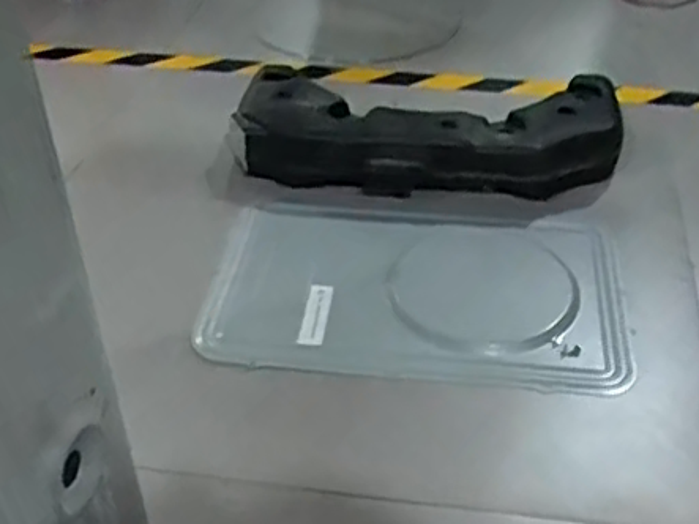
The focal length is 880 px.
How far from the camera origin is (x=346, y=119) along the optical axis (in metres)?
1.12

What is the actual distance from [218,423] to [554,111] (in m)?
0.60

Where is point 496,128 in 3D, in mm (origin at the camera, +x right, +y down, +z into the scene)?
(184, -167, 1103)

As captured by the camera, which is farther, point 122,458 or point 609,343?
point 609,343

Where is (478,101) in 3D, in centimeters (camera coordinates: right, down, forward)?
(19.9, -24.7, 135.3)

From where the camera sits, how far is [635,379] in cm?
87.8

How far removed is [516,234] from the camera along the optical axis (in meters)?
1.02

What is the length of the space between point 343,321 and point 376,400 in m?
0.13

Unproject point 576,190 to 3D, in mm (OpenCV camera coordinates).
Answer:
(301, -95, 1161)

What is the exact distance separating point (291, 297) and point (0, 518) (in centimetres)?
57.4

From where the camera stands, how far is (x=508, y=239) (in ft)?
3.36

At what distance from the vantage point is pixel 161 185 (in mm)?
1148

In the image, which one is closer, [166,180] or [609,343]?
[609,343]

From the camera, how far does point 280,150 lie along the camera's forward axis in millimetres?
1114

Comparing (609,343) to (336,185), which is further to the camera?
(336,185)

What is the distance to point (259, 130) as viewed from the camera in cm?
110.9

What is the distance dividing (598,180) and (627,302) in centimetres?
25.5

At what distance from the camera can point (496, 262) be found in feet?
3.38

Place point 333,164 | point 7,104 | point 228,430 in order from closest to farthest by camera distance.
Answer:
point 7,104 < point 228,430 < point 333,164

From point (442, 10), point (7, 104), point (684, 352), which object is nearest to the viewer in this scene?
point (7, 104)

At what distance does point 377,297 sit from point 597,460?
0.28 m

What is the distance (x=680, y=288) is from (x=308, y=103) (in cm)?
50.6

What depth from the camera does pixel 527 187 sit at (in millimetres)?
1156
